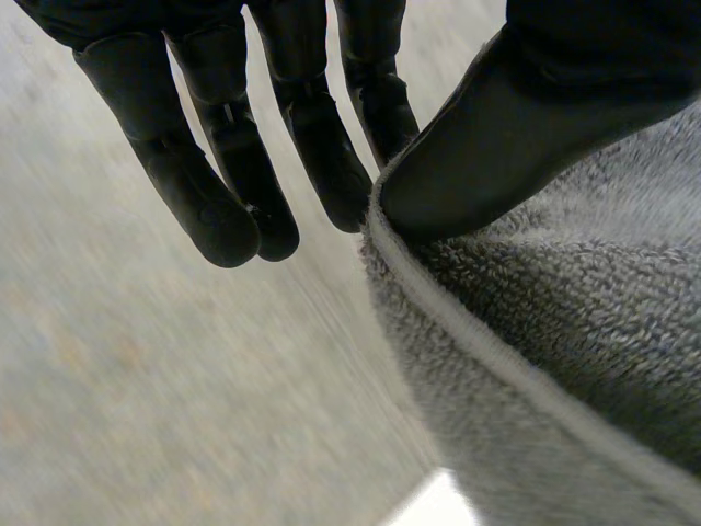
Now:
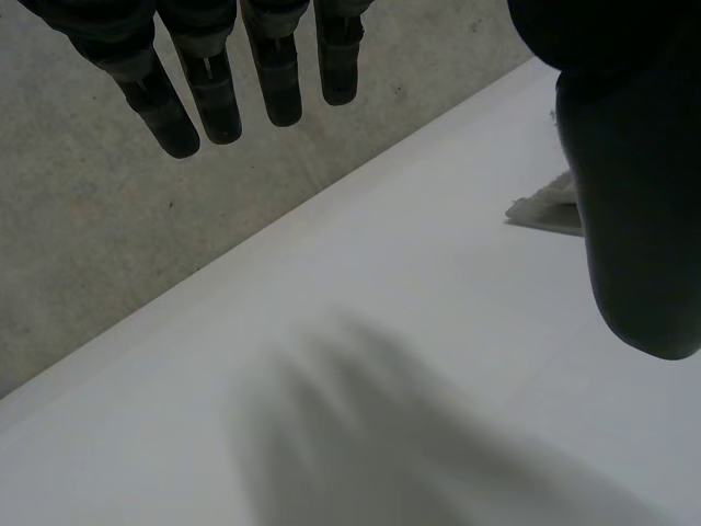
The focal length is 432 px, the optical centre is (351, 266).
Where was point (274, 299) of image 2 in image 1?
out of view
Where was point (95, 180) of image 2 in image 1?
[216, 509]
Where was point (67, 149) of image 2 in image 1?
[191, 483]
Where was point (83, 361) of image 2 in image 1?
out of view
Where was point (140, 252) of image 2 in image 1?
out of view
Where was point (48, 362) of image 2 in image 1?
out of view
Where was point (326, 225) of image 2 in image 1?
out of view
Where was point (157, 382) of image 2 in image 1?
out of view
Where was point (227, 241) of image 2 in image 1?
out of view
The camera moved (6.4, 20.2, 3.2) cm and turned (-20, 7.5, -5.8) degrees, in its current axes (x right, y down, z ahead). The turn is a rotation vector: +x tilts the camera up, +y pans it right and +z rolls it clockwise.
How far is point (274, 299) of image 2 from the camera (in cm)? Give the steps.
In image 1: out of view, so can't triangulate
Estimated depth ≈ 40.5 cm
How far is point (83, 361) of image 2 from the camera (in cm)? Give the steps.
In image 1: out of view, so can't triangulate
Estimated depth ≈ 52.4 cm
